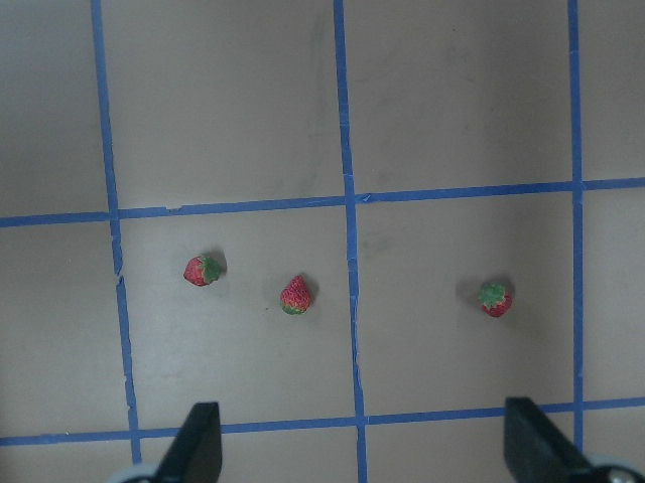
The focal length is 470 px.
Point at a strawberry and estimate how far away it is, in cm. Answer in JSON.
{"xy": [294, 297], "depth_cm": 46.8}
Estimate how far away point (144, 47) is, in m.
0.468
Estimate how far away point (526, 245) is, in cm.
49.2
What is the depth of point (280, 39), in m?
0.468
